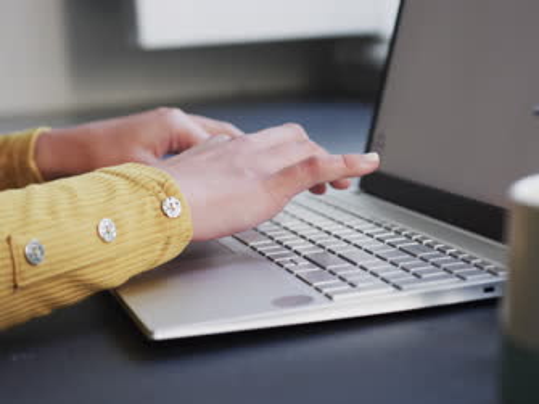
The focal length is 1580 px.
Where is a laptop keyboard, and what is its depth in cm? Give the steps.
Pixel: (361, 253)
Opposite edges: (238, 234), (502, 276)
Apparent size = sqrt((502 - 238)**2 + (276 - 234)**2) = 267 px
True size ~ 17.8 cm
Distance from the camera = focal length * true size / apparent size = 1580 * 17.8 / 267 = 105.3 cm
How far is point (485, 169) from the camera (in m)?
1.154
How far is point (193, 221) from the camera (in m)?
1.043
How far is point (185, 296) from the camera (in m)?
0.973
